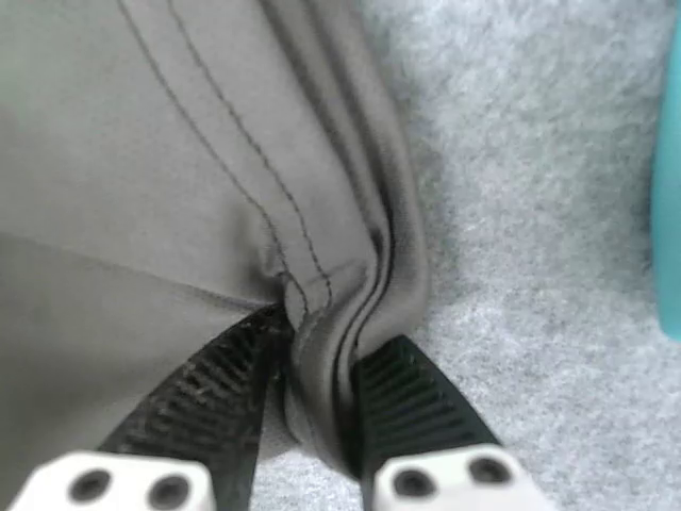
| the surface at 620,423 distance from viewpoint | 133 millimeters |
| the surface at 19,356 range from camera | 127 millimeters |
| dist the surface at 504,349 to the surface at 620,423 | 43 millimeters |
